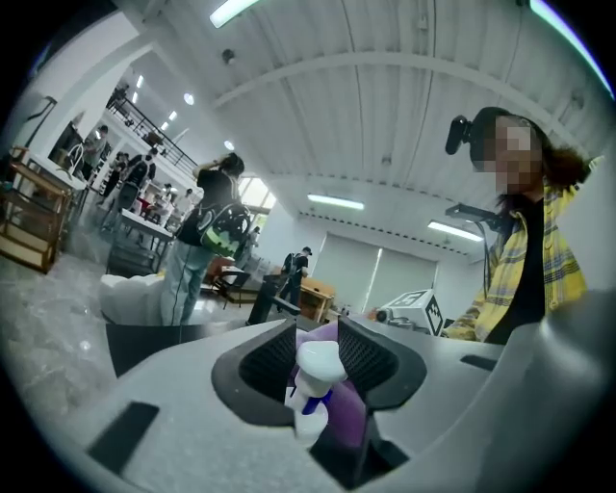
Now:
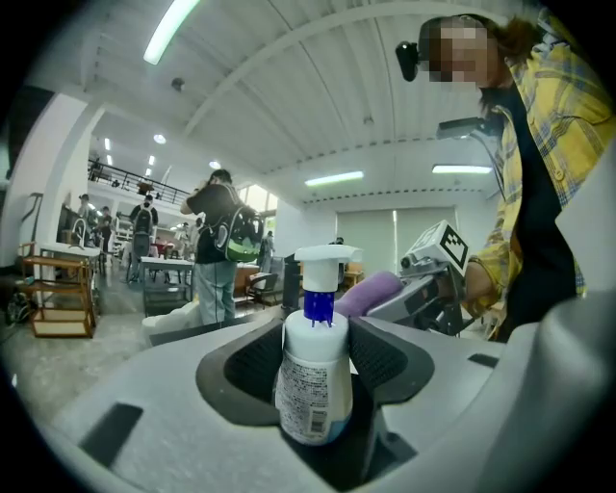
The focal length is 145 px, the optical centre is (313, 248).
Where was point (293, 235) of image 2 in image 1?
[278, 239]
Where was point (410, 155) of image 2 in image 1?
[412, 204]
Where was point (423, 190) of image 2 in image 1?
[414, 238]
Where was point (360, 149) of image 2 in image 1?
[369, 184]
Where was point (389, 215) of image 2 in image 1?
[375, 251]
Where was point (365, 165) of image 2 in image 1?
[368, 199]
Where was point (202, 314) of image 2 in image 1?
[163, 290]
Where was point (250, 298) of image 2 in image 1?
[216, 288]
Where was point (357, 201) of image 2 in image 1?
[349, 229]
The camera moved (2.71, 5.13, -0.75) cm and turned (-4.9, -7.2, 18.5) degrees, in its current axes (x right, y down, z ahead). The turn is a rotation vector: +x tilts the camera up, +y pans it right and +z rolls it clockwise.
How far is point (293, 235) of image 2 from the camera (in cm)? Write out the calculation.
Same point in image 1: (278, 239)
Lens distortion: small
Without the rotation = (278, 239) rotated by (4.9, 7.2, -18.5) degrees = (293, 236)
Shift in y = 236 - 235 = 1 px, too small to triangulate
Estimated depth ~ 506.6 cm
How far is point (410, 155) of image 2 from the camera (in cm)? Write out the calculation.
Same point in image 1: (412, 204)
Lens distortion: too large to triangulate
Estimated depth ~ 210.4 cm
